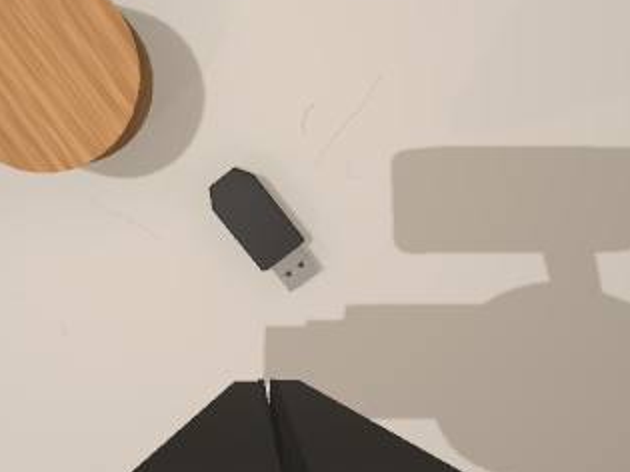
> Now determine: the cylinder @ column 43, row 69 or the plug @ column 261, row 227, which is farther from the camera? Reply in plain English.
Comparing the plug @ column 261, row 227 and the cylinder @ column 43, row 69, the more distant object is the plug.
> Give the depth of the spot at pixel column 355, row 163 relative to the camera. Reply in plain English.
From the viewpoint of this photo, the spot at pixel column 355, row 163 is 0.179 m away.
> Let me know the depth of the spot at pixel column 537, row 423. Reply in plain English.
The range from the camera to the spot at pixel column 537, row 423 is 0.216 m.
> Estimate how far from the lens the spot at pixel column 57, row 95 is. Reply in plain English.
The z-distance from the camera to the spot at pixel column 57, row 95 is 0.125 m.
